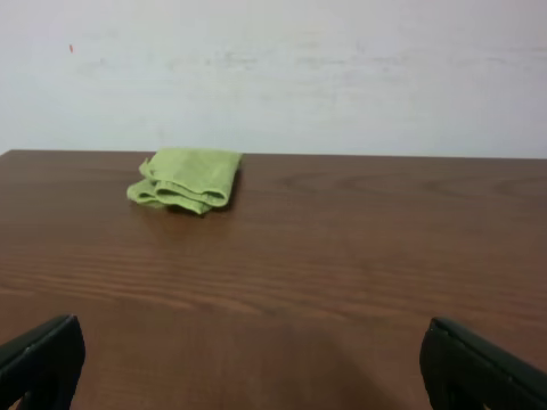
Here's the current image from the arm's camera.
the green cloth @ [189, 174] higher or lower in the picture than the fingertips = Higher
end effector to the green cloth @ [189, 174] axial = 38.0 centimeters
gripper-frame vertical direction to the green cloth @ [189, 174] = Down
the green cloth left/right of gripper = Left
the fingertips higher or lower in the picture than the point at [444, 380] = Higher
